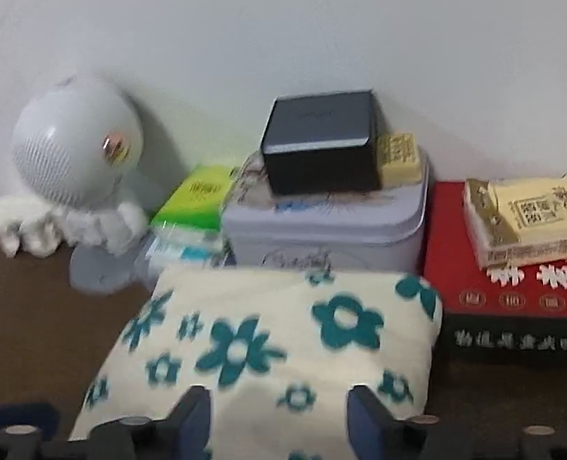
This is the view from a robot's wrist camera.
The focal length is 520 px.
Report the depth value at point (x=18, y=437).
Around 8.2 cm.

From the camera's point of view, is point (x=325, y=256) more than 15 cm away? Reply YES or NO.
YES.

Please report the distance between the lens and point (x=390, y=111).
About 28.1 cm.

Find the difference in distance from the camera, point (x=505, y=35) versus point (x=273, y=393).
By about 5.7 cm.

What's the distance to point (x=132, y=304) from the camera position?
Somewhere near 31.7 cm.

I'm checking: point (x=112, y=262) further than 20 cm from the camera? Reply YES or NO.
YES.

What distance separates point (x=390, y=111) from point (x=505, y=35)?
They're about 7.7 cm apart.

